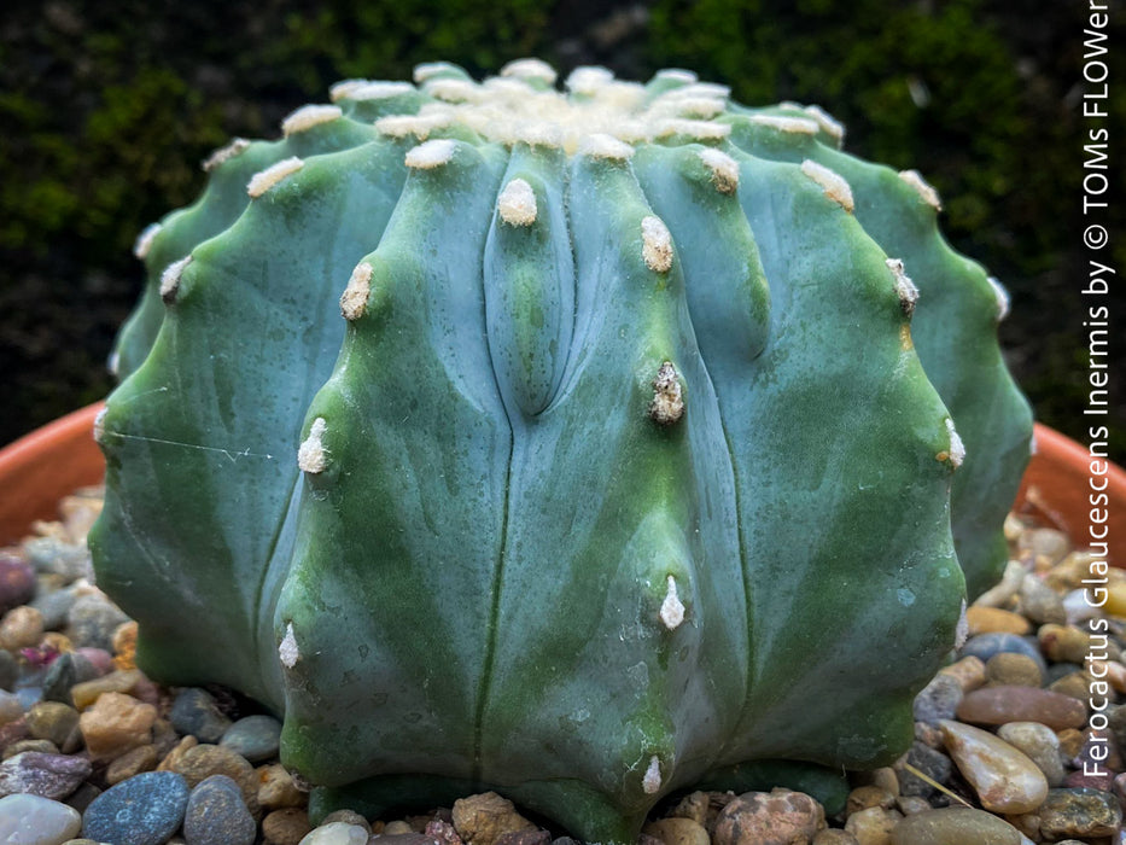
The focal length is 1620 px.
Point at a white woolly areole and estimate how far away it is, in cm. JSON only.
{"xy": [692, 129], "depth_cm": 20.7}
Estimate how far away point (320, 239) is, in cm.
19.9
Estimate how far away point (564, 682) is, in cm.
18.4
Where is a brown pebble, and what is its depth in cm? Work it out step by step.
Pixel: (1021, 707)
Edge pixels: (960, 704), (1086, 711)
Span in the image = sqrt((1086 - 960)^2 + (711 - 704)^2) = 126 px
True span ≈ 1.7 cm
Distance from the camera = focal length * true span / span in the image = 1620 * 1.7 / 126 = 21.9 cm
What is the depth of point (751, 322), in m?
0.191
